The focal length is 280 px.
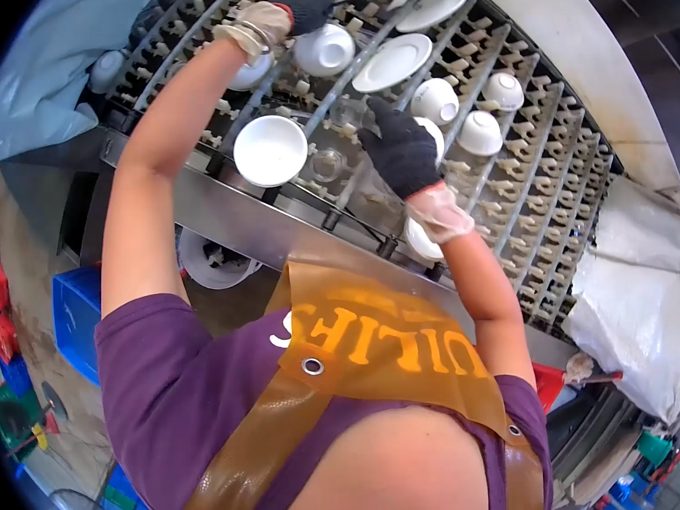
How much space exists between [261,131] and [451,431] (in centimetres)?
36.6

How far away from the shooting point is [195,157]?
1.199 feet

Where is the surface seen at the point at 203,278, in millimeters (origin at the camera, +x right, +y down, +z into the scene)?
(-538, 87, 995)

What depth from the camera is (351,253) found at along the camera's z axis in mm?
410

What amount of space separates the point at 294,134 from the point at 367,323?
0.818 feet

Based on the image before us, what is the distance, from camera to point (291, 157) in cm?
33.9

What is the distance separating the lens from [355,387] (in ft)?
0.57

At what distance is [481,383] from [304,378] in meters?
0.15

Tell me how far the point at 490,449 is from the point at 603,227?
794 millimetres

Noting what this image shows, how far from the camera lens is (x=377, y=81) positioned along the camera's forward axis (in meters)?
0.37

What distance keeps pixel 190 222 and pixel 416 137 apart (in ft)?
1.08

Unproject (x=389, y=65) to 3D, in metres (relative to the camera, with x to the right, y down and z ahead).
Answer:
(0.067, -0.305, 0.368)

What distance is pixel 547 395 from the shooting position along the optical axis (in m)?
0.67

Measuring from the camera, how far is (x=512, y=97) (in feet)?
1.34

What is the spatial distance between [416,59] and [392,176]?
202 mm

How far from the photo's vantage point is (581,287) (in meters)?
0.53

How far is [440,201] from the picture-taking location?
317 mm

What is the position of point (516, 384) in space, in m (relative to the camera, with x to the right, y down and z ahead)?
(0.173, 0.134, 0.218)
